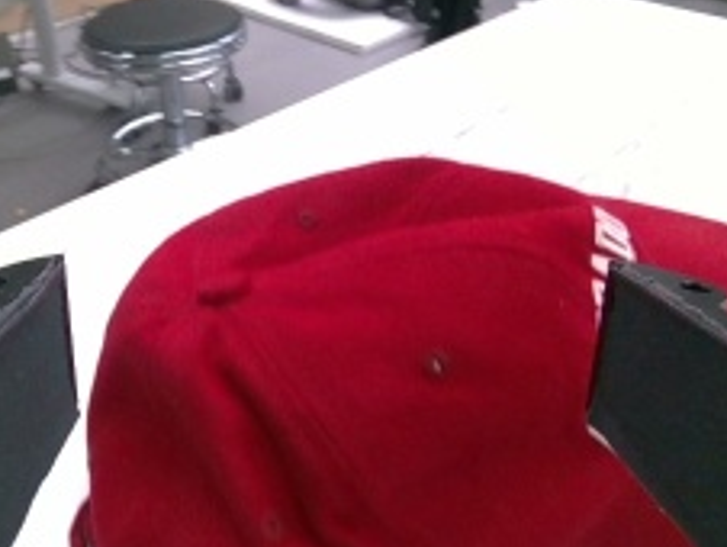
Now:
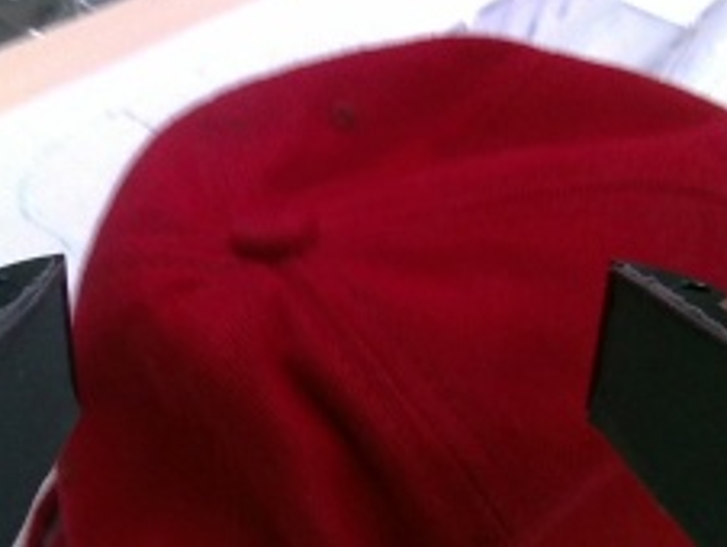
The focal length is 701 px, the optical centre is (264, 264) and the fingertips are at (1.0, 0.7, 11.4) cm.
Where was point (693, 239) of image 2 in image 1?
[526, 286]
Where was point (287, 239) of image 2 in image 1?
[227, 290]
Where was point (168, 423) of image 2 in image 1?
[153, 419]
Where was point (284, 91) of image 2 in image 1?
[262, 204]
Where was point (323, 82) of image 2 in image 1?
[292, 196]
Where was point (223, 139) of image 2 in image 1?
[211, 237]
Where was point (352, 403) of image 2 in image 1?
[257, 393]
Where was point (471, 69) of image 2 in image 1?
[409, 181]
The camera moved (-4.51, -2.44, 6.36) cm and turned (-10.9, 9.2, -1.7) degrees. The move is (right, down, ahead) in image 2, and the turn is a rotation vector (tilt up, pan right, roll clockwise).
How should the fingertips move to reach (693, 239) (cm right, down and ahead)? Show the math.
Match in image 1: (526, 286)
Lens distortion: small
Without the rotation = (526, 286) rotated by (10.9, -9.2, 1.7) degrees = (407, 159)
Parallax in x = 407 - 693 = -286 px
Pixels from centre = 407 - 264 = 143 px
Depth = (focal length * move right - pixels from centre * move ahead) / parallax = (701 * (-4.51) - 143 * 6.36) / (-286) = (-3161.51 - 909.48) / (-286) = -4070.99 / (-286) = 14.2 cm
Right of the camera = (x - centre x) * depth / focal length = (693 - 264) * 14.2 / 701 = 8.7 cm
Down from the camera = (y - centre y) * depth / focal length = (239 - 264) * 14.2 / 701 = -0.5 cm
Offset = (right, down, depth) - fingertips = (8.7, -0.5, 14.2) - (1.0, 0.7, 11.4) = (7.7, -1.2, 2.8) cm
Between the fingers? no
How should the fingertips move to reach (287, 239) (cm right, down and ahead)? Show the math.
Match in image 1: (227, 290)
Lens distortion: small
Without the rotation = (227, 290) rotated by (10.9, -9.2, 1.7) degrees = (112, 152)
Parallax in x = 112 - 287 = -175 px
Pixels from centre = 112 - 264 = -152 px
Depth = (focal length * move right - pixels from centre * move ahead) / parallax = (701 * (-4.51) - (-152) * 6.36) / (-175) = (-3161.51 - (-966.72)) / (-175) = -2194.79 / (-175) = 12.5 cm
Right of the camera = (x - centre x) * depth / focal length = (287 - 264) * 12.5 / 701 = 0.4 cm
Down from the camera = (y - centre y) * depth / focal length = (239 - 264) * 12.5 / 701 = -0.4 cm
Offset = (right, down, depth) - fingertips = (0.4, -0.4, 12.5) - (1.0, 0.7, 11.4) = (-0.6, -1.1, 1.1) cm
Between the fingers? maybe
